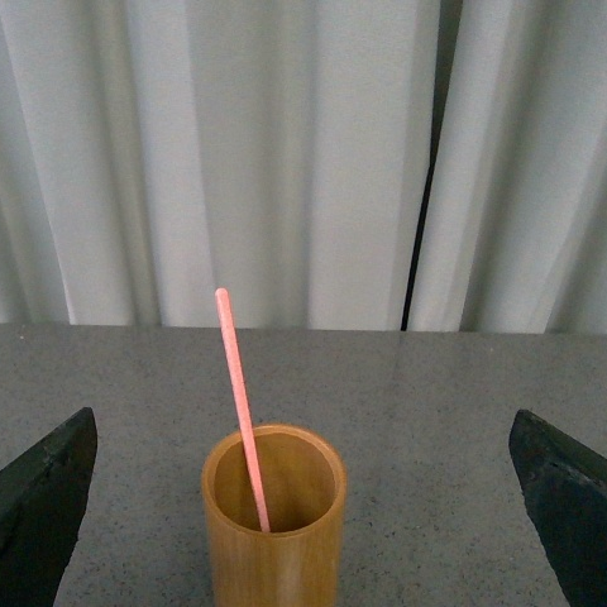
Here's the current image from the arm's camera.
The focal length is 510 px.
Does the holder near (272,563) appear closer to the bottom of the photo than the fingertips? yes
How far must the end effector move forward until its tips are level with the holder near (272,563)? 8.3 centimeters
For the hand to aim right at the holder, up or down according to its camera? down
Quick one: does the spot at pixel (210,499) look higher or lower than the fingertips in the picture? lower
